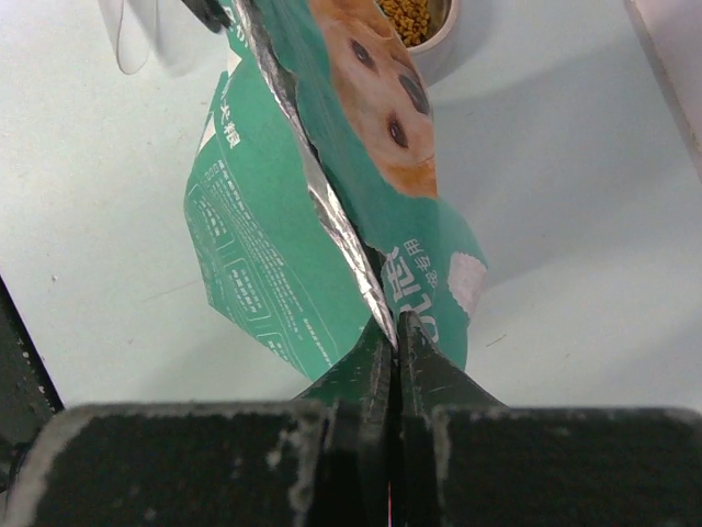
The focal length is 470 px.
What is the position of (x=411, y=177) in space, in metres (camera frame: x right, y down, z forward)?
(0.026, -0.036, 0.198)

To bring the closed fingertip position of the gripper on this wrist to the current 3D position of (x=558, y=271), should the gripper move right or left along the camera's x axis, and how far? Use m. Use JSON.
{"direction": "right", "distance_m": 0.213}

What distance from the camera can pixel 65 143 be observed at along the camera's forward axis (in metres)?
0.455

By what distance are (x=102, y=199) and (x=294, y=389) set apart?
0.249 meters

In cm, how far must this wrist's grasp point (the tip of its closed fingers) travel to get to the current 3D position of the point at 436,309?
4.3

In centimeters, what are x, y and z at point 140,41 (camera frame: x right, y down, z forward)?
(-19.8, -21.1, 46.6)

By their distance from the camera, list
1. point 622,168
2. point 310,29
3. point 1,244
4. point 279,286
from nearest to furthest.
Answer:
point 310,29
point 279,286
point 1,244
point 622,168

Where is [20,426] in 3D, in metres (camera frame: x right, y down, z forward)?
(-0.284, 0.141, 0.434)

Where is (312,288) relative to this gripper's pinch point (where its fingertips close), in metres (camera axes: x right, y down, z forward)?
(-0.029, -0.008, 0.041)

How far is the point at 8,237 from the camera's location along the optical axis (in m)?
0.445

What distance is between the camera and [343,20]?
0.202 meters

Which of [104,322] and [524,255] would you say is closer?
[104,322]

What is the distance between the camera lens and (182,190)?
46.2cm

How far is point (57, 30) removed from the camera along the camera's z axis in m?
0.460

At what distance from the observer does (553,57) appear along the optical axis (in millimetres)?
510

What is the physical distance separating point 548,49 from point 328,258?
47.2 cm

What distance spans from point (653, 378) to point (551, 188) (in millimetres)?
245

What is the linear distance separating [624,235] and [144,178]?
506 mm

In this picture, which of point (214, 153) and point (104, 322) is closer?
point (214, 153)

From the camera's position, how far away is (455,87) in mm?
496

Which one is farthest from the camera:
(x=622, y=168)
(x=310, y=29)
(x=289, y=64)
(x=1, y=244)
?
(x=622, y=168)

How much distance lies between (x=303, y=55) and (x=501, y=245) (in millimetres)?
391

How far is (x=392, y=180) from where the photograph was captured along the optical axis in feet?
0.614

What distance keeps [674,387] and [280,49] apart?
57.7 cm

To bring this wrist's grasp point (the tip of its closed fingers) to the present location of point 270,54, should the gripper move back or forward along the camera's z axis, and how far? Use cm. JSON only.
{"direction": "back", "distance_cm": 3.3}

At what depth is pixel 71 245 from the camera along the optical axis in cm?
45.0
